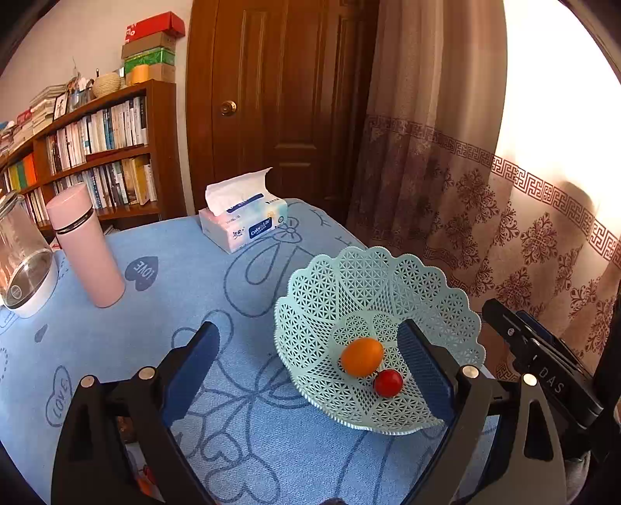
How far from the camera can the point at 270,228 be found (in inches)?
15.71

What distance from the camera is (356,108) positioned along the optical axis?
940 mm

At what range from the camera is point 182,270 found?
31.0cm

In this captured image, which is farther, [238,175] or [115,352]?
[238,175]

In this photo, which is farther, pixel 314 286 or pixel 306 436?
pixel 314 286

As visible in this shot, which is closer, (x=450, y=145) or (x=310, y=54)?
(x=450, y=145)

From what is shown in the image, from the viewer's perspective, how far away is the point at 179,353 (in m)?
0.078

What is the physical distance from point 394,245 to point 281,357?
2.484 ft

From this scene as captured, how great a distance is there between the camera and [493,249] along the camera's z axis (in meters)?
0.460

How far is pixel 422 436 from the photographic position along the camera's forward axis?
0.515 feet

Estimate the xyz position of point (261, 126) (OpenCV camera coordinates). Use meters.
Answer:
(-0.209, -0.576, 0.934)

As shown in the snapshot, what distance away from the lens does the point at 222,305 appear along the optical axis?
0.882 ft

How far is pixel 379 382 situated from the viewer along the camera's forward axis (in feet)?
0.604

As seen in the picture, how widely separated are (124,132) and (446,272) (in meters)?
1.416

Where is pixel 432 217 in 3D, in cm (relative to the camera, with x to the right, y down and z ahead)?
(44.7, -13.9, 77.0)

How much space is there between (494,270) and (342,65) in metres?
1.002

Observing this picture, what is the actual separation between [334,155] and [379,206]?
16.08 inches

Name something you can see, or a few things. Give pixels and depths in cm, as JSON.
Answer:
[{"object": "small red tomato", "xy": [388, 383], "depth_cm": 18.0}, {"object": "blue tablecloth", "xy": [186, 295], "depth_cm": 27.5}, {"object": "mint lattice basket", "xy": [349, 280], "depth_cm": 28.9}]
